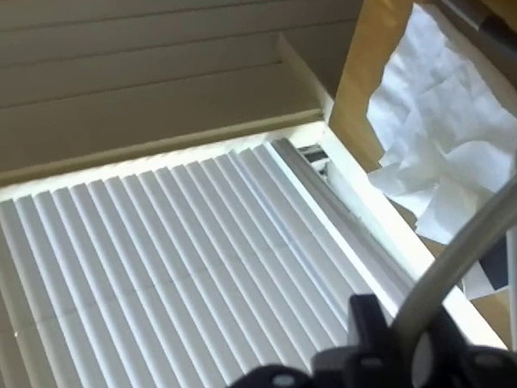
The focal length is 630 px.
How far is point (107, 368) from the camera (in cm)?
63.3
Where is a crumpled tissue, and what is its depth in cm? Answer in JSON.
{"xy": [444, 129], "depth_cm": 59.8}
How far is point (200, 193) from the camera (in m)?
0.80
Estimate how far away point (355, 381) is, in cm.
12.2
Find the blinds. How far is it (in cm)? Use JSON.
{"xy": [76, 332], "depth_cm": 65.1}
